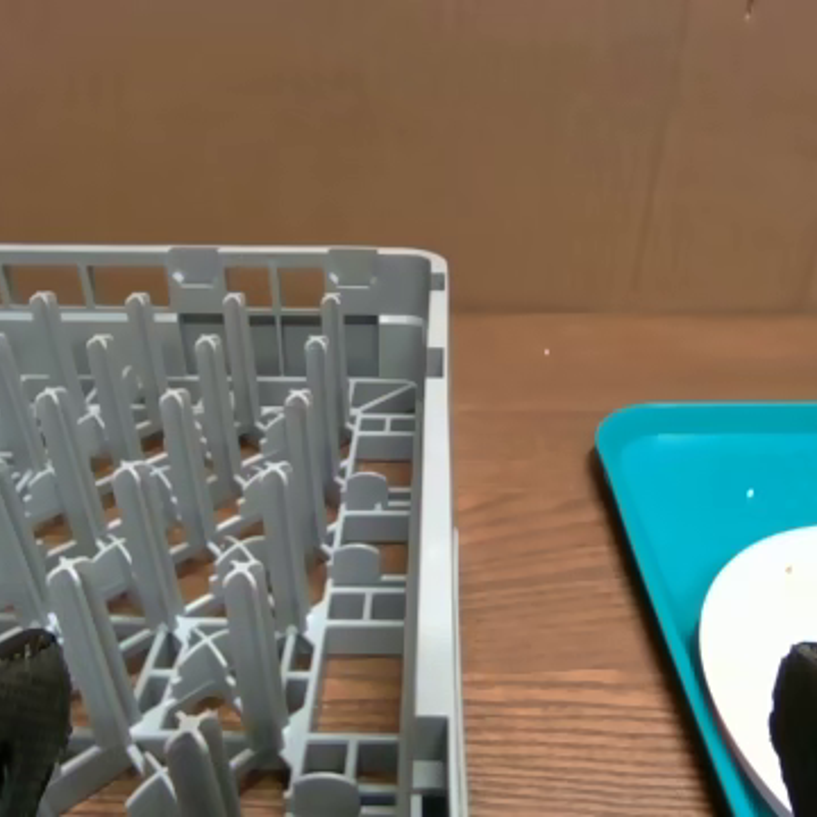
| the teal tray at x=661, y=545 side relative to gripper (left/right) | right |
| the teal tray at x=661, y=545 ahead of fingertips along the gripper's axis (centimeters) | 22.4 |
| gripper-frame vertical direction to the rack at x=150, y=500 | down |
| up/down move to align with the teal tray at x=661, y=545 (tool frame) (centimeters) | down: 14.5 |
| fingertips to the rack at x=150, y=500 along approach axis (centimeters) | 15.7 |
